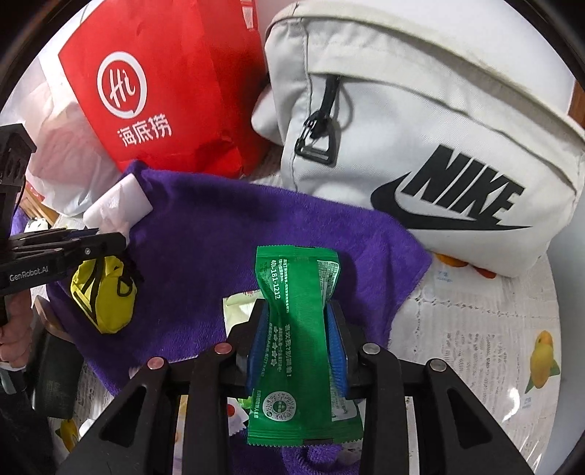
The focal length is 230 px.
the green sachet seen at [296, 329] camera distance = 109 mm
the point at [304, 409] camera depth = 83 mm
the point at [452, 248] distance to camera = 153 mm
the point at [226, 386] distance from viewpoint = 63 mm
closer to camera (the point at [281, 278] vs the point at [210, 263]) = the point at [281, 278]
